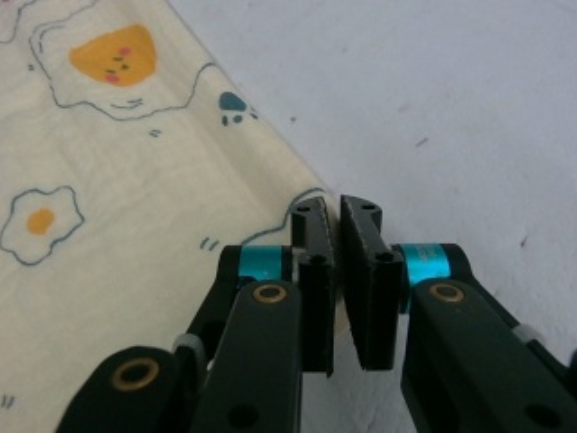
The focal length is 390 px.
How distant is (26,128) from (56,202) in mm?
45

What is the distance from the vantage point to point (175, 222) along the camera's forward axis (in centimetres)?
11.0

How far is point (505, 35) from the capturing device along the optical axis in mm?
135

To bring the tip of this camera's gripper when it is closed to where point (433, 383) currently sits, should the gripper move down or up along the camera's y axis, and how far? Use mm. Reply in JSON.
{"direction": "down", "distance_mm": 21}

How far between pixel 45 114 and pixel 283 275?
0.124 meters

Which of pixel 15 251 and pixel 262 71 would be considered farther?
pixel 262 71

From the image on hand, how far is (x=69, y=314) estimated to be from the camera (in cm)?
10.0

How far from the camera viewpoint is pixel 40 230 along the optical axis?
11.7cm

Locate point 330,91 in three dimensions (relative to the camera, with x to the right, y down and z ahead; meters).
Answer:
(0.015, -0.044, 0.139)

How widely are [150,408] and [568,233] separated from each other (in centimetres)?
11.1

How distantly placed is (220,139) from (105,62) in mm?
75

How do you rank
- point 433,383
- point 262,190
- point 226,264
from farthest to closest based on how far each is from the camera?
point 262,190, point 226,264, point 433,383

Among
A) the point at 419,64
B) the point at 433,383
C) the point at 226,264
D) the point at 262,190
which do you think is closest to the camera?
the point at 433,383

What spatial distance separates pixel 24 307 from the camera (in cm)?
10.3

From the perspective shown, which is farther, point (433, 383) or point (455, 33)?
point (455, 33)

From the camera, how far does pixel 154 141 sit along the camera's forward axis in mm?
129

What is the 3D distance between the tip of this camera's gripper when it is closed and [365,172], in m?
0.027

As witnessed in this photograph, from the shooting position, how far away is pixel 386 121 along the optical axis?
12.9cm

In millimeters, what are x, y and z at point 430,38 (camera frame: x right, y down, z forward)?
(51, -64, 140)

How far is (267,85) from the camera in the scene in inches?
5.68

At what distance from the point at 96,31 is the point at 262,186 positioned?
0.121 meters

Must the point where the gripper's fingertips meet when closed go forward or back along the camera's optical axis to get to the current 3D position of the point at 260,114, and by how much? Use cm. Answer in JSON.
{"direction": "forward", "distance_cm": 2.7}

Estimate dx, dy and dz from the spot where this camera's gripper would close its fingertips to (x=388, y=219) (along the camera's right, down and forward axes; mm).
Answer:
(20, -6, 3)

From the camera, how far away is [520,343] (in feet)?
0.182

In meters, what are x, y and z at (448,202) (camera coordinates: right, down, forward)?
(0.047, -0.004, 0.115)

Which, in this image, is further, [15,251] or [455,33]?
[455,33]

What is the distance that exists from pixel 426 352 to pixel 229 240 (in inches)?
2.22
